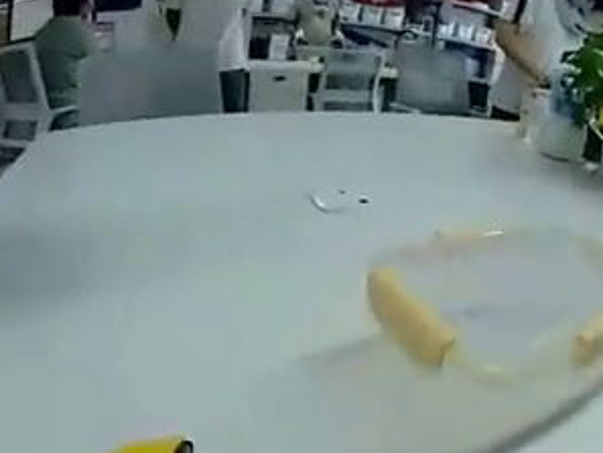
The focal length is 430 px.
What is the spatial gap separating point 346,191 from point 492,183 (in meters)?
0.243

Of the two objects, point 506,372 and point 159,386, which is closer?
point 506,372

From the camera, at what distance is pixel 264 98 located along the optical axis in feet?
9.519

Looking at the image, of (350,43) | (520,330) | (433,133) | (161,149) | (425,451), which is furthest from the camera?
(350,43)

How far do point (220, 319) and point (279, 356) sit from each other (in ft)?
0.184

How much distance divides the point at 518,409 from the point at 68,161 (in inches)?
28.03

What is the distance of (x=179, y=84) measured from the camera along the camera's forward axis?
123.3 cm

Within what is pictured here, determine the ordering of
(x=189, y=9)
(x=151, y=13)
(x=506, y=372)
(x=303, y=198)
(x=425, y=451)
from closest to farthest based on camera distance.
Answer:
(x=506, y=372)
(x=425, y=451)
(x=303, y=198)
(x=189, y=9)
(x=151, y=13)

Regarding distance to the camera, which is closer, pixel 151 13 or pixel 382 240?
pixel 382 240

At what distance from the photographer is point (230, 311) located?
0.991 ft

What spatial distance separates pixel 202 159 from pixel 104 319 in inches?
15.64

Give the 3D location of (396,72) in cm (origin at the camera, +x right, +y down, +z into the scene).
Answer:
(48.4, -85.1, 222.2)

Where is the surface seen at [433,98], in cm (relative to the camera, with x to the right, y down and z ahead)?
(71.5, -73.5, 228.8)

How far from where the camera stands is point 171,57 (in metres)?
1.216

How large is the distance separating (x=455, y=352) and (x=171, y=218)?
1.171 feet

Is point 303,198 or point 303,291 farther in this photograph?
point 303,198

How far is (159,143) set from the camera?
29.16 inches

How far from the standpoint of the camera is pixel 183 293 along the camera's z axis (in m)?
0.321

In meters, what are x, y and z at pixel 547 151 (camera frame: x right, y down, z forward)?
(0.541, -0.179, 0.844)

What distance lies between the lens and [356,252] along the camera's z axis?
0.386 m

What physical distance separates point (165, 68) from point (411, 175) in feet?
3.059

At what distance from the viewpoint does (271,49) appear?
5.263 meters

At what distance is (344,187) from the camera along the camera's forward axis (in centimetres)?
54.5
